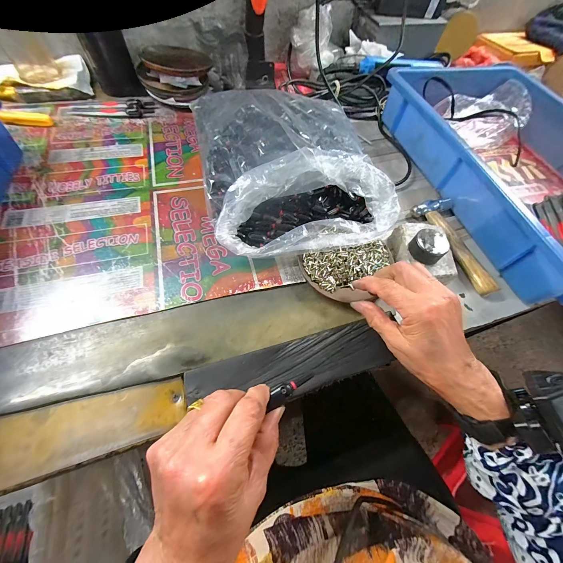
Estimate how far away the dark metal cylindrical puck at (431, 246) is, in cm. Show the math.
Endpoints: (413, 258), (443, 231)
Actual size ~ 4.7 cm
Size in pixels = sqrt((443 - 413)**2 + (258 - 231)**2) = 40 px
Focal length ~ 260 px
Distance from the camera = focal length * actual size / size in pixels = 260 * 4.7 / 40 = 30.6 cm
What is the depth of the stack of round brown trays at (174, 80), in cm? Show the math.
Endpoints: (135, 68), (211, 68)
Actual size ~ 12.9 cm
Size in pixels = 211 - 135 = 76 px
Distance from the camera = focal length * actual size / size in pixels = 260 * 12.9 / 76 = 44.1 cm
